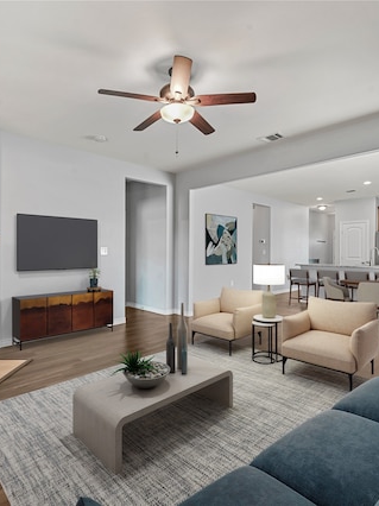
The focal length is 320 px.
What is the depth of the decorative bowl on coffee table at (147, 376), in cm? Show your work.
Endpoints: (126, 379), (168, 367)
Physical span ≈ 29.5 cm
Apparent span = sqrt((168 - 126)^2 + (379 - 367)^2) = 44 px
Distance = focal length * physical span / apparent span = 320 * 29.5 / 44 = 214.5 cm
